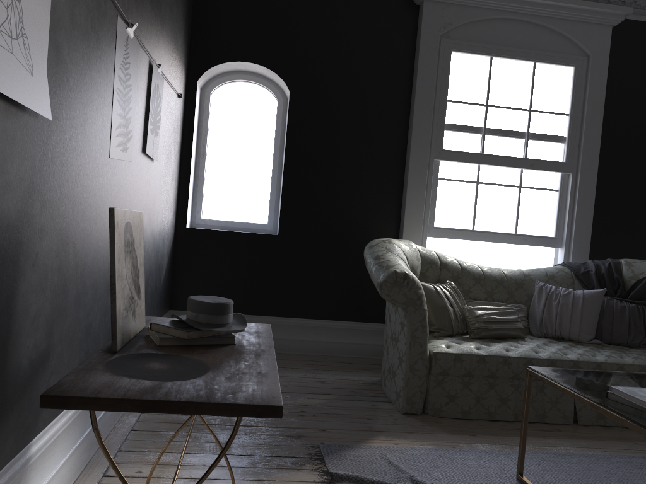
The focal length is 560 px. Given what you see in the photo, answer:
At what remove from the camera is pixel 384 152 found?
5220 mm

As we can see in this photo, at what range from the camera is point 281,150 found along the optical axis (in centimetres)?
541

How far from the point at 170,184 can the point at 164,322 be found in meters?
2.76

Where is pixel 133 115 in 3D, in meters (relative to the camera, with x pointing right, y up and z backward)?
(-1.04, 0.75, -3.05)

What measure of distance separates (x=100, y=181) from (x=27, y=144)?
2.71ft

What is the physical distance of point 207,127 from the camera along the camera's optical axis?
5310 millimetres

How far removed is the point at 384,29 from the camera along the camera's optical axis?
5170 mm

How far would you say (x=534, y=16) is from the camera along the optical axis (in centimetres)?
519

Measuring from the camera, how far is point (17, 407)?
1799 mm

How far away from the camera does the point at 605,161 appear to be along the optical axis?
5486 mm

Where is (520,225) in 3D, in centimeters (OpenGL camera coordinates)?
(190, 27, -538)

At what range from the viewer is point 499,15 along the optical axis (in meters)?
5.15

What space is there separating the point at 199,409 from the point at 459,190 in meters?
4.39

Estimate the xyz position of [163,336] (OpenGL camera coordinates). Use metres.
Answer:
(-0.53, -0.28, -1.86)

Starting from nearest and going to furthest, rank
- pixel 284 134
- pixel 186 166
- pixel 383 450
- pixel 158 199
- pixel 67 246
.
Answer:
pixel 67 246
pixel 383 450
pixel 158 199
pixel 186 166
pixel 284 134

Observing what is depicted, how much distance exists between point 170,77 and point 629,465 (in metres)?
3.87

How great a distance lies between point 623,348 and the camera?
4247mm

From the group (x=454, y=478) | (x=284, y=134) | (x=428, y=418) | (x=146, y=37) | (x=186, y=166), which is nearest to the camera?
(x=454, y=478)

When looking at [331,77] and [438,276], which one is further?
[331,77]

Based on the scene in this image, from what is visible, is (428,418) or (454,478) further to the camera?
(428,418)

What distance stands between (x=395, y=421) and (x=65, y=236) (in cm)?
226

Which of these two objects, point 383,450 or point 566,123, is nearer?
point 383,450

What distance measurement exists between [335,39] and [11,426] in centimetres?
434
